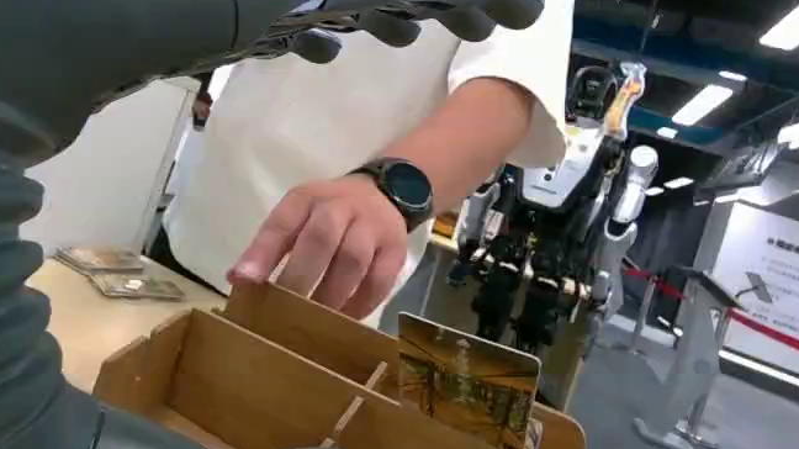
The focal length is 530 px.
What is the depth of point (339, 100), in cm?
65.1
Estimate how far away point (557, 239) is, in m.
2.008
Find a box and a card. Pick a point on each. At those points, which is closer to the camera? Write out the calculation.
Box: at (264, 378), depth: about 24.5 cm
Card: at (467, 379), depth: about 19.6 cm
Comparison: 19.6 < 24.5
Closer: card
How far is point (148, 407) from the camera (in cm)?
24.5
